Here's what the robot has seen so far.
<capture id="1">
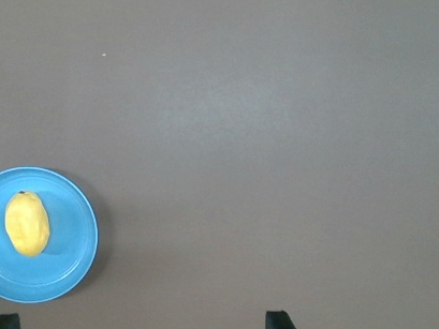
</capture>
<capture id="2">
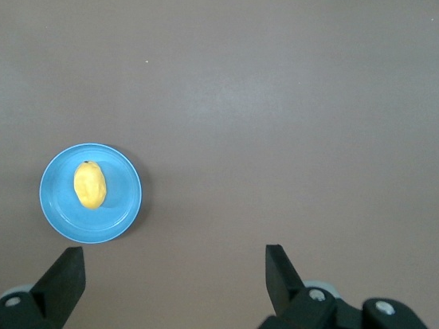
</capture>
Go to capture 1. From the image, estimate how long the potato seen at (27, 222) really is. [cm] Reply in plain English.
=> Best guess, 8.3 cm.
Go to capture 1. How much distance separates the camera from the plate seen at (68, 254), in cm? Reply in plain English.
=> Depth: 61.3 cm.
